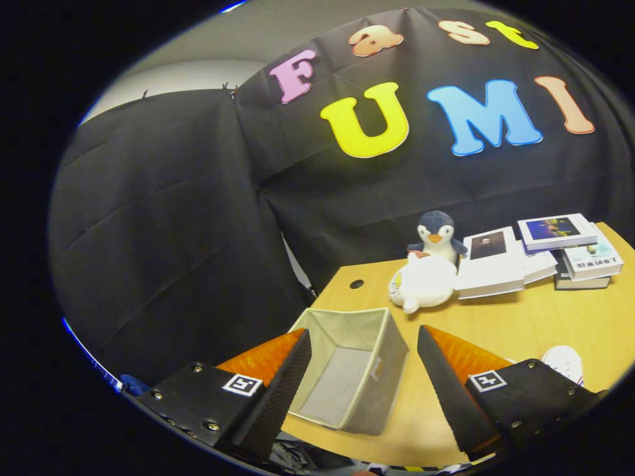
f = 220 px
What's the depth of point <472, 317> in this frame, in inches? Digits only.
14.3
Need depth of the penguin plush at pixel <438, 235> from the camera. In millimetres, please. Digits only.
504
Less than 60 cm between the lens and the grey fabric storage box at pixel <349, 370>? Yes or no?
Yes
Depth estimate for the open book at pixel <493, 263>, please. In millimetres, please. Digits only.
390
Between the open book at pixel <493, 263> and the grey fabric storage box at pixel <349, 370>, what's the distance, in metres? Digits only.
0.452
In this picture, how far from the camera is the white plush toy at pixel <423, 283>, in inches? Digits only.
17.8
